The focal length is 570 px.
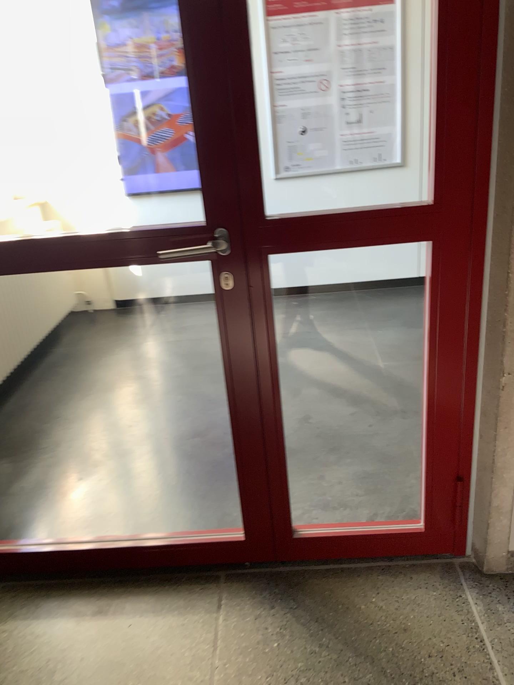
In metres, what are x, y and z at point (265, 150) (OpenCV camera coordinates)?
(0.05, -1.29, 3.87)

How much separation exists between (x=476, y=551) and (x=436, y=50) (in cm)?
138

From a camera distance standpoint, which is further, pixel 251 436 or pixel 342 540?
pixel 342 540

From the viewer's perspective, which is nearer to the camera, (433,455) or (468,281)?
(468,281)

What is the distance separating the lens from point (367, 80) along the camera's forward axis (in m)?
3.69

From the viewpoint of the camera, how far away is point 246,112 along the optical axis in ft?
4.33

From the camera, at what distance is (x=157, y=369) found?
326 centimetres

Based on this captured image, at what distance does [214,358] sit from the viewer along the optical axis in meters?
3.40

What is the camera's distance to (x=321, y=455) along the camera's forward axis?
2.37 meters

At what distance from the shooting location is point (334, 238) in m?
1.42

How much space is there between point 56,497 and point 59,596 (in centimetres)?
52

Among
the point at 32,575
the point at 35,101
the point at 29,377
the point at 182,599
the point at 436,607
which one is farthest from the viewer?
the point at 35,101

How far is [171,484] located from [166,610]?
1.98 ft

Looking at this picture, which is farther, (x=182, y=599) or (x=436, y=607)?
(x=182, y=599)

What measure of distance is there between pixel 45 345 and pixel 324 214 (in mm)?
2711

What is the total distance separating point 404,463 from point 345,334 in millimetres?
1346

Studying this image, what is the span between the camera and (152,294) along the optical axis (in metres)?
4.31

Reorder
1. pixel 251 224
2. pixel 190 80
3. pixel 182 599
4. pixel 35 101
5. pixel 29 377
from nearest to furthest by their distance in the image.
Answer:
pixel 190 80
pixel 251 224
pixel 182 599
pixel 29 377
pixel 35 101

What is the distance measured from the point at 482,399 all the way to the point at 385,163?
108 inches

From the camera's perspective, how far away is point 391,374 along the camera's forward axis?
9.77ft

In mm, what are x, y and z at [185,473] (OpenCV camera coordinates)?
(-297, 539, 2318)

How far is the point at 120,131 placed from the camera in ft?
12.7

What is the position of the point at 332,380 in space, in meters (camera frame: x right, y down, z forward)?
(0.38, 0.20, 2.97)
